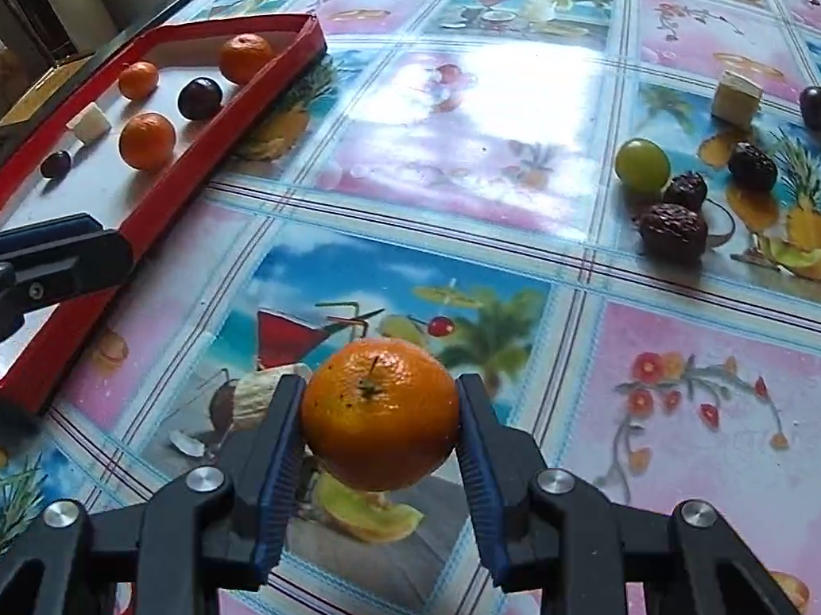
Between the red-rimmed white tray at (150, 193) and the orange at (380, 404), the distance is 180 millimeters.
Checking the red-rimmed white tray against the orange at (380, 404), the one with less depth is the orange.
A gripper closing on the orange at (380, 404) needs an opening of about 34 millimeters.
